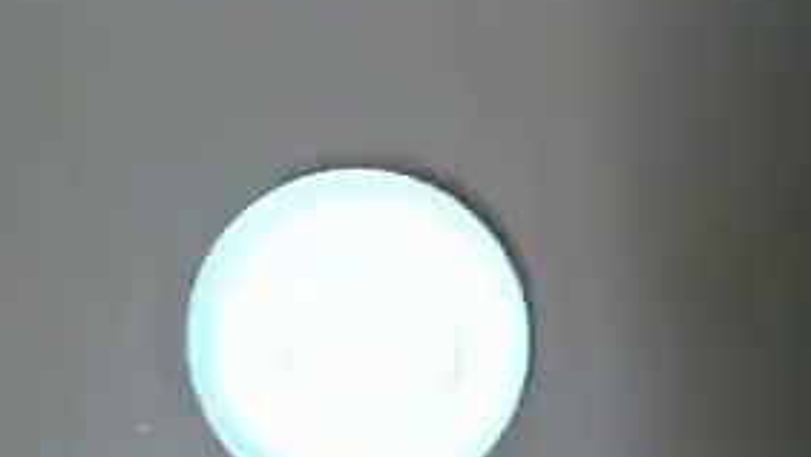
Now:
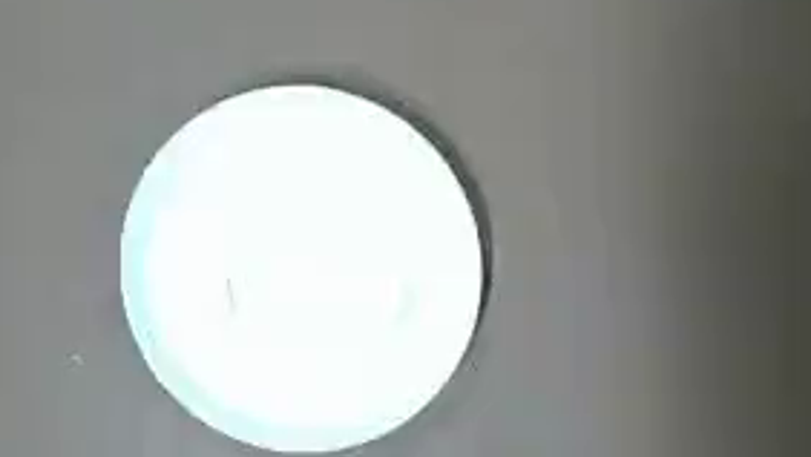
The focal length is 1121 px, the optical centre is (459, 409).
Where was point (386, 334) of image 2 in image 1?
[436, 397]
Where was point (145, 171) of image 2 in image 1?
[210, 250]
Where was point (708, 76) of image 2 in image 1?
[729, 156]
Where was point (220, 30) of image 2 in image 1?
[280, 120]
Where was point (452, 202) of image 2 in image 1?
[500, 274]
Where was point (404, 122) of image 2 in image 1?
[453, 200]
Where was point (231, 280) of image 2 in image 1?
[290, 349]
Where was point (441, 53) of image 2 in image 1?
[484, 139]
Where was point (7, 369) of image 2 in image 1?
[77, 435]
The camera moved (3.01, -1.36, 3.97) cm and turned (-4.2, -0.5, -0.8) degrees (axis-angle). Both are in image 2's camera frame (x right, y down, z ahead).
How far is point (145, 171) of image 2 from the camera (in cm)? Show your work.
Match in image 1: (210, 250)
Lens distortion: small
Without the rotation = (210, 250) rotated by (4.2, 0.5, 0.8) degrees = (220, 162)
Parallax in x = 220 - 145 = 75 px
Pixels from centre = 220 - 459 = -239 px
Depth = (focal length × move right - pixels from centre × move ahead) / parallax = (1121 × 3.01 - (-239) × 3.97) / 75 = (3374.21 - (-948.83)) / 75 = 4323.04 / 75 = 57.6 cm
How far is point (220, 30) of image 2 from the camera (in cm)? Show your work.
Match in image 1: (280, 120)
Lens distortion: small
Without the rotation = (280, 120) rotated by (4.2, 0.5, 0.8) degrees = (291, 28)
Parallax in x = 291 - 220 = 71 px
Pixels from centre = 291 - 459 = -168 px
Depth = (focal length × move right - pixels from centre × move ahead) / parallax = (1121 × 3.01 - (-168) × 3.97) / 71 = (3374.21 - (-666.96)) / 71 = 4041.17 / 71 = 56.9 cm
